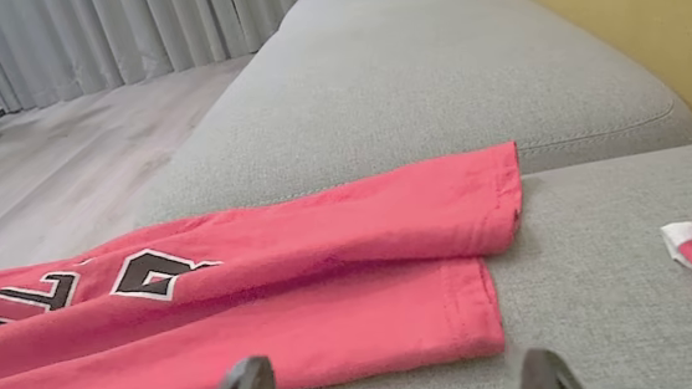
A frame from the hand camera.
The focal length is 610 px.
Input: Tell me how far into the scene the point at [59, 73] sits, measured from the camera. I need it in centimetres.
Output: About 377 cm.
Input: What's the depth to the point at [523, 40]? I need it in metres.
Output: I'd say 0.76 m.
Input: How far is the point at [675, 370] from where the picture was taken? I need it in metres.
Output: Maybe 0.18 m.
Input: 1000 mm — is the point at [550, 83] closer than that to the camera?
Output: Yes.
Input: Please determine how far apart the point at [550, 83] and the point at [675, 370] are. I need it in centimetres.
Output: Roughly 46 cm in a straight line.
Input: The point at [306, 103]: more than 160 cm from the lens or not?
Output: No.
